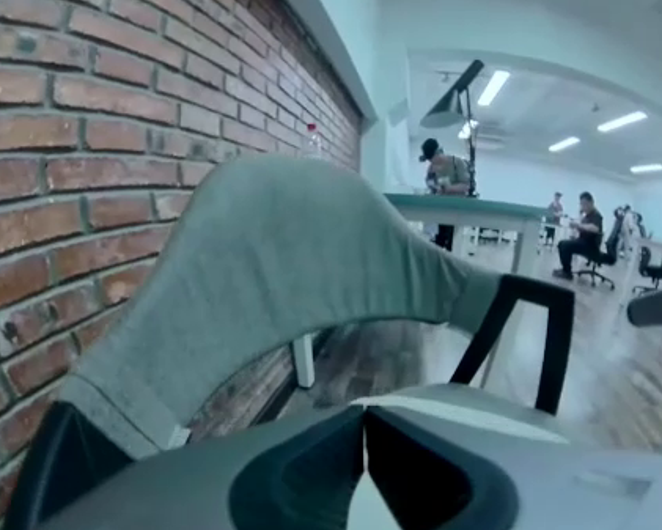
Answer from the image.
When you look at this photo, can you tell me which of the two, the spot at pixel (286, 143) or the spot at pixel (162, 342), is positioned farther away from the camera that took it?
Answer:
the spot at pixel (286, 143)
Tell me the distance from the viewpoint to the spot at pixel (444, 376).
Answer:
37.0 inches
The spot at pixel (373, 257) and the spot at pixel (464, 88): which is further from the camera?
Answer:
the spot at pixel (464, 88)
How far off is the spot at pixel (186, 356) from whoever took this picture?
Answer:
7.8 inches
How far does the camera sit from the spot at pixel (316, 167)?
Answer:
14.2 inches
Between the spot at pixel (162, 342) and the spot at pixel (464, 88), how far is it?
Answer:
39.4 inches
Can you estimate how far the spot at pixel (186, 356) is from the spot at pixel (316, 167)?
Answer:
12.1 inches
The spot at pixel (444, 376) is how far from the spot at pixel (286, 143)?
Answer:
45.5 inches
